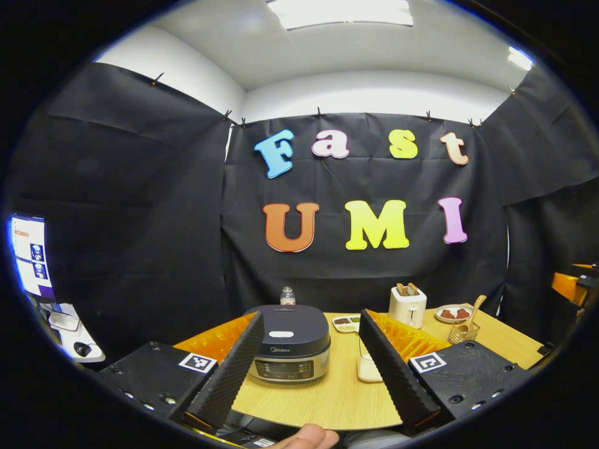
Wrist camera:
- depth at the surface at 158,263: 32.4 inches
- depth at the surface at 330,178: 41.9 inches
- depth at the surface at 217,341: 3.7 inches
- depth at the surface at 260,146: 47.7 inches
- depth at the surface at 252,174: 47.2 inches
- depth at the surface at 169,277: 34.0 inches
